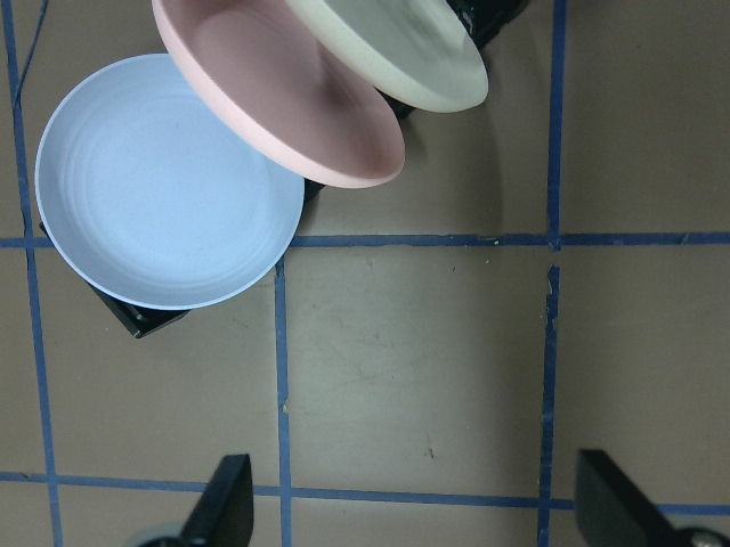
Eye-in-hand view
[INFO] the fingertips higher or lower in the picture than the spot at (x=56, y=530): Higher
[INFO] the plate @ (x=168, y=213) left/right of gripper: Left
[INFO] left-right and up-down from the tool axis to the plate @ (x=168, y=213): Left: 19 cm, then up: 8 cm
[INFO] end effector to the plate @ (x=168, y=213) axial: 31 cm
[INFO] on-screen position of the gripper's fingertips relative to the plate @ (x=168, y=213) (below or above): Below
